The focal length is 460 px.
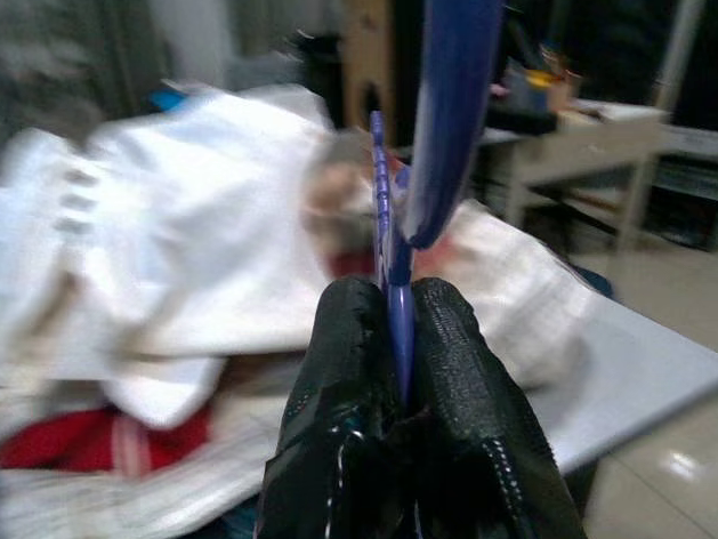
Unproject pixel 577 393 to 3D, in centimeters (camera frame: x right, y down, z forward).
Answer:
(15.2, 8.7, 32.1)

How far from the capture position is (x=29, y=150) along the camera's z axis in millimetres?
302

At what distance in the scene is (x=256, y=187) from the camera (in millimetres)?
288

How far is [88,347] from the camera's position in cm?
23.8

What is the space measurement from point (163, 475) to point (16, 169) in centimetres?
21.4

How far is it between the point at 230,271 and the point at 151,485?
0.116 metres

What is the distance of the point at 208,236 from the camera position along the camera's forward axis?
26.5 cm

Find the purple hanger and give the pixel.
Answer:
(397, 236)

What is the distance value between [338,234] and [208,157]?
10.0cm

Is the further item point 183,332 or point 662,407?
point 662,407

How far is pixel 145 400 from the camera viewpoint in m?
0.215

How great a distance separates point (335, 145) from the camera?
0.337 m

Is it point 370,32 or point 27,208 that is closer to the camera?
point 27,208

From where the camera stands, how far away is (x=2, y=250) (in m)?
0.250

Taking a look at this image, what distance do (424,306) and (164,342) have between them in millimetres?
188

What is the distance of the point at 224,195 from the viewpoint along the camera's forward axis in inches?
10.90

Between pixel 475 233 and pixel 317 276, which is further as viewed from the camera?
pixel 475 233

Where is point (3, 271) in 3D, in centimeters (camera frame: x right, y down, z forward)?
(-18.8, 0.1, 24.3)
